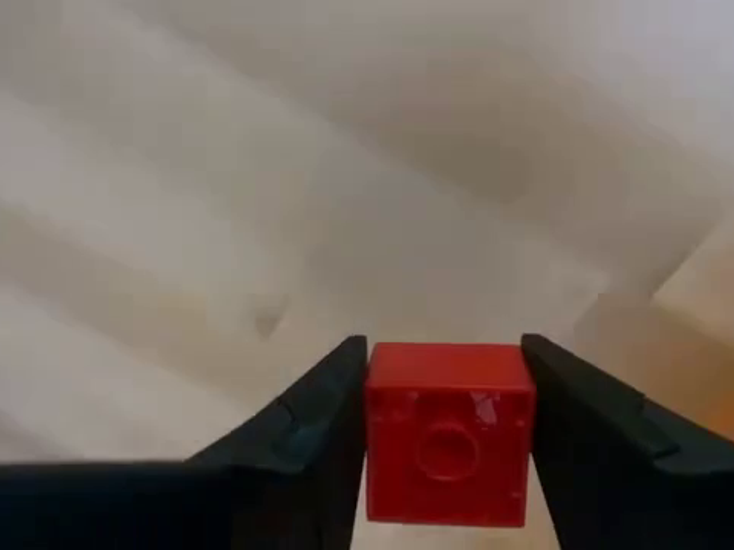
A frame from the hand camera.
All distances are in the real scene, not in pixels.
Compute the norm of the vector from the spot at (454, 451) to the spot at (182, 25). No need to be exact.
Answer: 16 cm
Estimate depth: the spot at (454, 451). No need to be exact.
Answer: 9 cm
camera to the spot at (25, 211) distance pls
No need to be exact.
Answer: 22 cm
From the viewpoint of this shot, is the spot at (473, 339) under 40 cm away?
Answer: Yes
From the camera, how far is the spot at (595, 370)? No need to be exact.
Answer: 8 cm
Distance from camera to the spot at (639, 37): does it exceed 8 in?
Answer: No
